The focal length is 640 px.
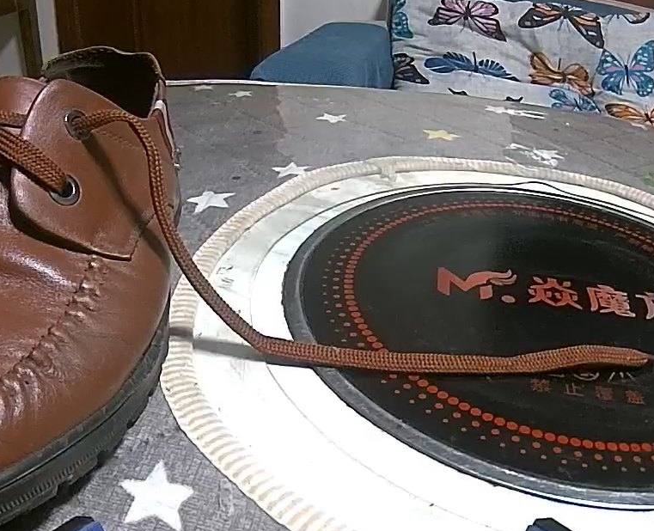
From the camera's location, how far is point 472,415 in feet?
0.64

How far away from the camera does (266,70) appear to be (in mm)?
1311

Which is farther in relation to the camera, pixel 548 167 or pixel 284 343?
pixel 548 167

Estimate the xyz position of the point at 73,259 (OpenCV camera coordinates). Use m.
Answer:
(-0.077, -0.004, 0.184)

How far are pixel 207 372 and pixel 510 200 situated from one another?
213mm

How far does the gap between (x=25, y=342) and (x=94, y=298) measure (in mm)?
28

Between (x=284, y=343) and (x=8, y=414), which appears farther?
(x=284, y=343)

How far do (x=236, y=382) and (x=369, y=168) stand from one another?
0.681ft

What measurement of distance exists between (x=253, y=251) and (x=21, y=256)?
0.423ft

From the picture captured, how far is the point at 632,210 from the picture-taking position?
349 mm

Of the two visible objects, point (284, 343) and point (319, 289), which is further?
point (319, 289)

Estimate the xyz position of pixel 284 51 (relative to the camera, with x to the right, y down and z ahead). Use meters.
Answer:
(-0.094, -0.499, 1.422)

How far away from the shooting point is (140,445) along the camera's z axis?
0.18 m

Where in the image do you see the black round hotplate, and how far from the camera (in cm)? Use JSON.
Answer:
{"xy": [554, 329], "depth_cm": 23.9}

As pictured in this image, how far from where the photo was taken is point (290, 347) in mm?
218

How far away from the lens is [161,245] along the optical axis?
0.714 ft

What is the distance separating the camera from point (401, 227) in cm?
31.6

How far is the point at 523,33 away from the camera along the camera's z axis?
1.66 metres
